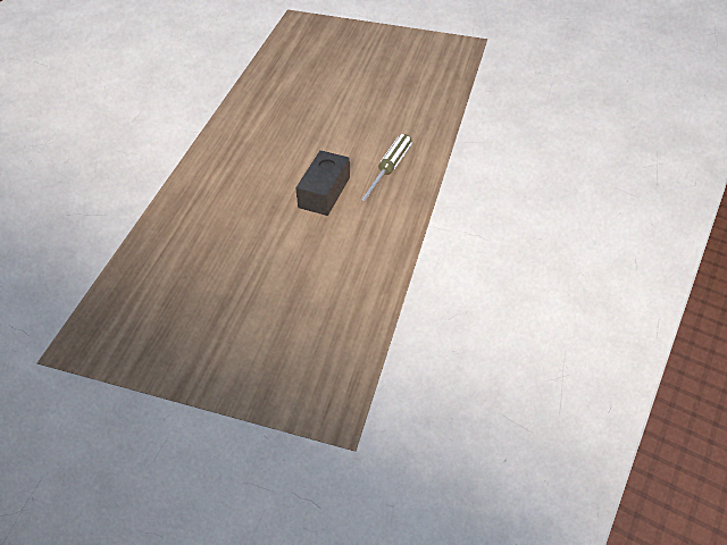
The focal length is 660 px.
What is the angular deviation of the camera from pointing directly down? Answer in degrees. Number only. 40
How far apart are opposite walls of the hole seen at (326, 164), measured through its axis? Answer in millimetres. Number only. 18
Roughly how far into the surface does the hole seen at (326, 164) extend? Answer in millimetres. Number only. 3
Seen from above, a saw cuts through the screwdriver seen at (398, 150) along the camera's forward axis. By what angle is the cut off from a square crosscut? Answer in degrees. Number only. 64
